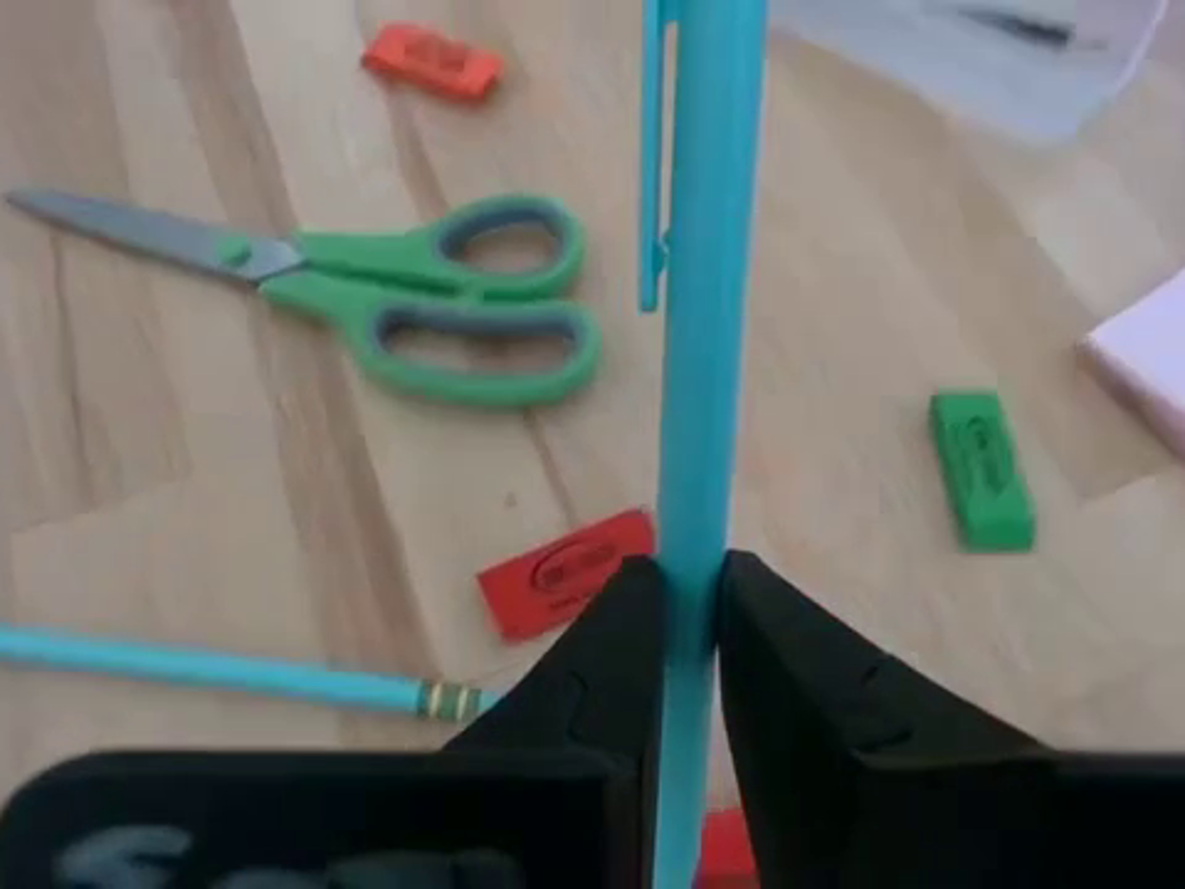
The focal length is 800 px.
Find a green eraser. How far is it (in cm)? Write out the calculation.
Location: (983, 480)
Edges: (956, 390), (1004, 548)
Span in the image = √((1004 − 956)² + (548 − 390)²) = 165 px
Actual span ≈ 4.8 cm
Depth = focal length × actual span ÷ span in the image = 800 × 4.8 ÷ 165 = 23.3 cm
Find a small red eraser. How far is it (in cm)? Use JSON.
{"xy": [413, 53], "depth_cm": 28.4}
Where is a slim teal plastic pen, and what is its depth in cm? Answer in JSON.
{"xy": [719, 60], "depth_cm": 8.1}
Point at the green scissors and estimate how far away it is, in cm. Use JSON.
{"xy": [386, 285], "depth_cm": 23.9}
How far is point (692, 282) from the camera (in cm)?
8.8
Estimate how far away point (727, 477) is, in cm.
9.6
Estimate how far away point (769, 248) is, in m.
0.265
